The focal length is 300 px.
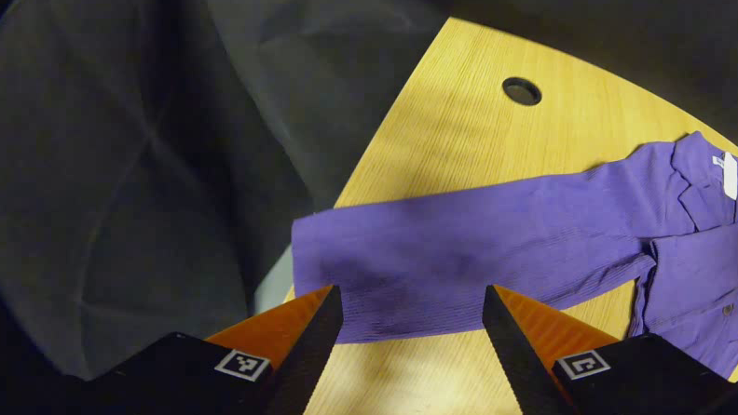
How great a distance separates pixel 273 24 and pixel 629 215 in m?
0.672

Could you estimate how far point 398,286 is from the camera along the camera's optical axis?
0.254 metres

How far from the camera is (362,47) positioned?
1.630ft

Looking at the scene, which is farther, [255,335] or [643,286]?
[643,286]

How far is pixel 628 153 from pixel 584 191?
4.57 inches

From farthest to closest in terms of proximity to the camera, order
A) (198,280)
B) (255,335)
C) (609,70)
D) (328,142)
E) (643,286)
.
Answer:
(328,142)
(198,280)
(609,70)
(643,286)
(255,335)

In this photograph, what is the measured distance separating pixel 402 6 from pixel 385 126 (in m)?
0.304

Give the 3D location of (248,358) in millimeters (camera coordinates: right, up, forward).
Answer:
(-41, -57, 80)

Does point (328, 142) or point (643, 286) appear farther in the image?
point (328, 142)

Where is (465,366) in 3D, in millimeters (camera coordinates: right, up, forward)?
(77, -163, 219)

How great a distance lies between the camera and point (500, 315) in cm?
12.3

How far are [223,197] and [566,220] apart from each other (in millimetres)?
617

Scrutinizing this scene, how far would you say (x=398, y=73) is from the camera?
1.753 ft

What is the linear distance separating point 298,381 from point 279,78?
0.617 metres

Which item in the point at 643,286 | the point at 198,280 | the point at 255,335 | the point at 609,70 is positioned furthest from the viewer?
the point at 198,280

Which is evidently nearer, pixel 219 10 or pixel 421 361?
pixel 421 361

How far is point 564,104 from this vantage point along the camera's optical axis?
0.313 m

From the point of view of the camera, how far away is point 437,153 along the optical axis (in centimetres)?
30.5

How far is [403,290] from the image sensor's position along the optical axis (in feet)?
0.826

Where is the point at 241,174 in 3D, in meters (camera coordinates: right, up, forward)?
(-0.296, 0.077, 0.642)

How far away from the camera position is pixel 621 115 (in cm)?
30.0

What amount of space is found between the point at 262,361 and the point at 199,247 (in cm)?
52.8

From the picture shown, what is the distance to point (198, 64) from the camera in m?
0.469
